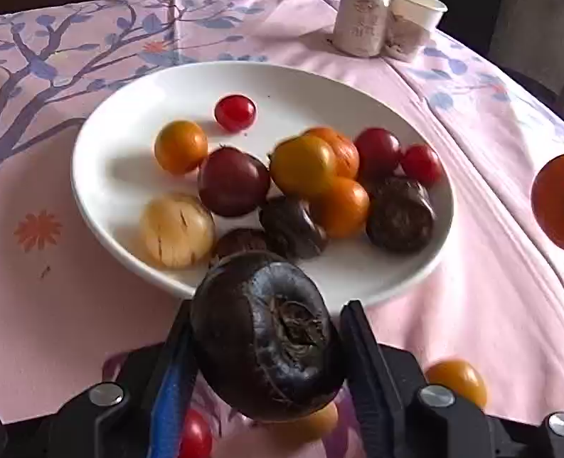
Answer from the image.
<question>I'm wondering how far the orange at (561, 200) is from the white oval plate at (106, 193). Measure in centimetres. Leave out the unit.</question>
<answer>24.2</answer>
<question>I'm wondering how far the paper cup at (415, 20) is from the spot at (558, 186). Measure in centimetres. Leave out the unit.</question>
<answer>40.3</answer>
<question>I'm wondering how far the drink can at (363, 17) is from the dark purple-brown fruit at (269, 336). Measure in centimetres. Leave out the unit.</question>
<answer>46.8</answer>
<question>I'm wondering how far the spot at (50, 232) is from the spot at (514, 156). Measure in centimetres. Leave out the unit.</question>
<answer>40.9</answer>
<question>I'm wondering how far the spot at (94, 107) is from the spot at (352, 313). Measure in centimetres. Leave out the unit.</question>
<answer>31.6</answer>
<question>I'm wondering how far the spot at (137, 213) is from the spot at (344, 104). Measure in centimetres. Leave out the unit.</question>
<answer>20.2</answer>
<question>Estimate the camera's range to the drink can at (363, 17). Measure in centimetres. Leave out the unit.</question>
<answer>46.5</answer>
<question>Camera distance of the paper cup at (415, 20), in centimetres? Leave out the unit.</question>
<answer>47.3</answer>
